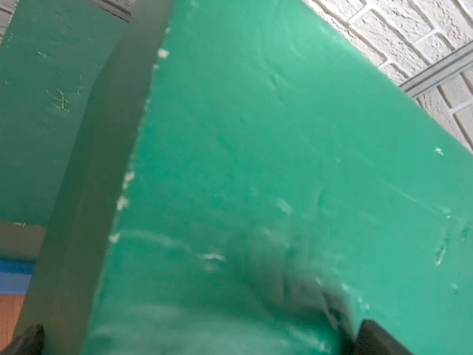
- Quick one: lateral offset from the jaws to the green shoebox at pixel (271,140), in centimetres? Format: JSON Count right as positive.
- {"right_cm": 2.0}
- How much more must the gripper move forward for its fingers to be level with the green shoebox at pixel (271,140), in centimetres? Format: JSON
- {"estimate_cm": 2.2}
